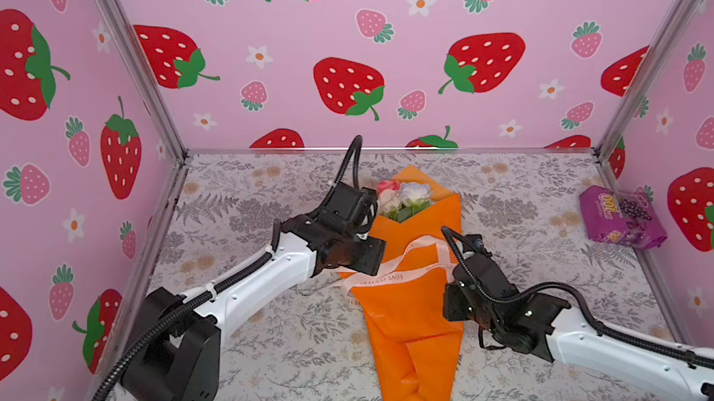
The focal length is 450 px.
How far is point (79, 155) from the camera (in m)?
0.851
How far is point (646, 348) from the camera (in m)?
0.499
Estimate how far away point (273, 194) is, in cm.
115.0
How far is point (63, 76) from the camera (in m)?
0.807
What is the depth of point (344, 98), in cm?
114.7
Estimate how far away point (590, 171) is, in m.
1.204
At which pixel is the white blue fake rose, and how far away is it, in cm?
(415, 191), 103.8 cm
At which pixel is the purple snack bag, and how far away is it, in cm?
(630, 220), 102.5 cm
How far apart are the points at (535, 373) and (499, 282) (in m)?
0.333
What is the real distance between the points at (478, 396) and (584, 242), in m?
0.460
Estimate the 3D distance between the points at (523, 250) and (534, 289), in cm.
41.2
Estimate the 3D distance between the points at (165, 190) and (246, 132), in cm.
27.2
